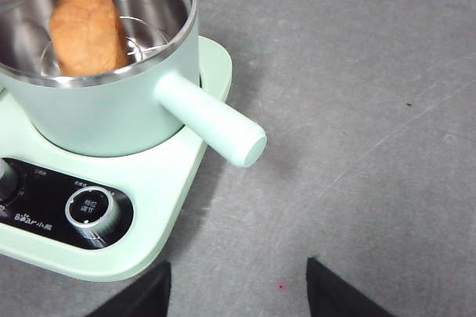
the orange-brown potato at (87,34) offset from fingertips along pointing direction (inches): 6.4
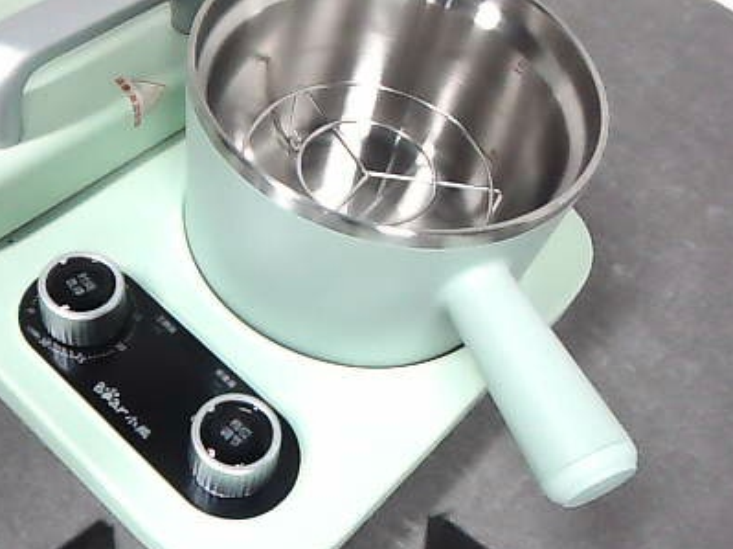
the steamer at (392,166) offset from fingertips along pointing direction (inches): 10.5
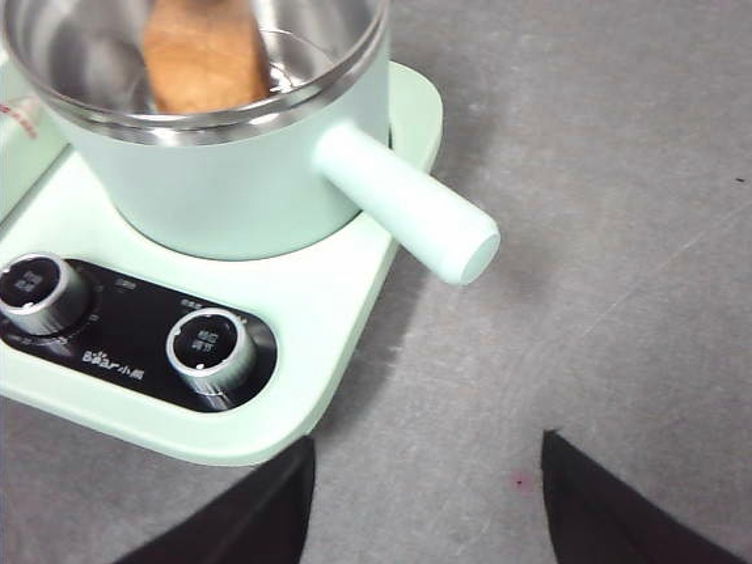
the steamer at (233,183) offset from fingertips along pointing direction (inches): 5.8
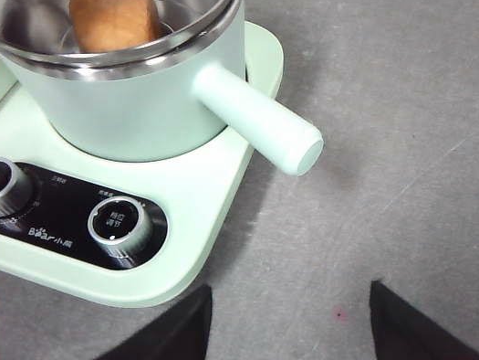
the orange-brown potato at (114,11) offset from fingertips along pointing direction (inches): 6.3
